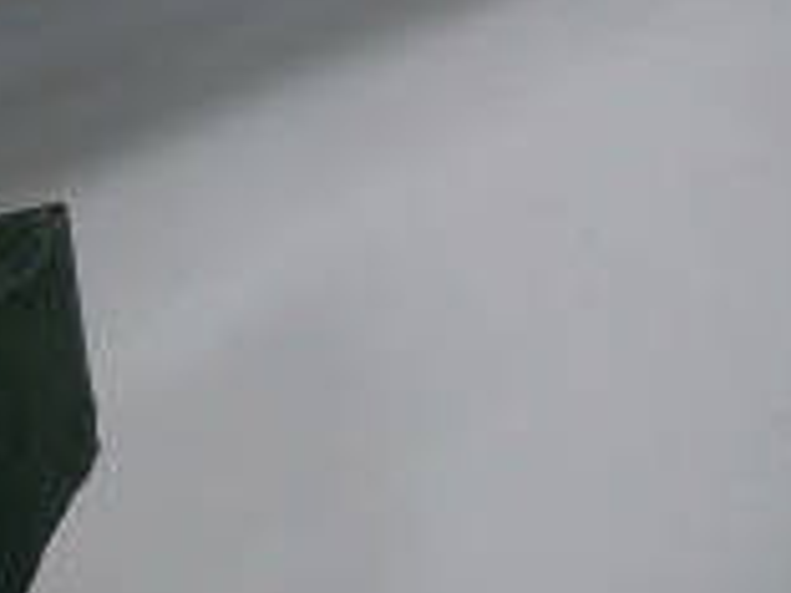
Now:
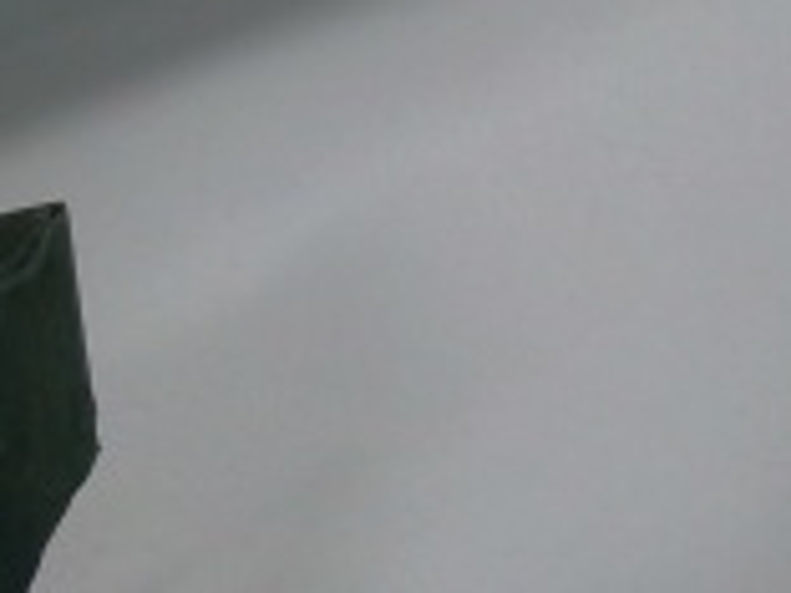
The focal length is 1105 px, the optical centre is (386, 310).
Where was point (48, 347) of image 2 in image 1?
on the gripper
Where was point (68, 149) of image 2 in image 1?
hidden
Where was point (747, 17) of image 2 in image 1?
[671, 68]
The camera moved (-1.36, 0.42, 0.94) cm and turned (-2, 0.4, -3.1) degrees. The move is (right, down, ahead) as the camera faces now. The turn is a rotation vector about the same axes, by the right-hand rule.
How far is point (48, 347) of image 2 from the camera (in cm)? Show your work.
Same point in image 1: it moves with the camera, so can't triangulate
Depth by eye ≈ 9.6 cm
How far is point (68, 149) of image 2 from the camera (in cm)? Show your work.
Same point in image 1: hidden, so can't triangulate
Depth by eye ≈ 18.8 cm
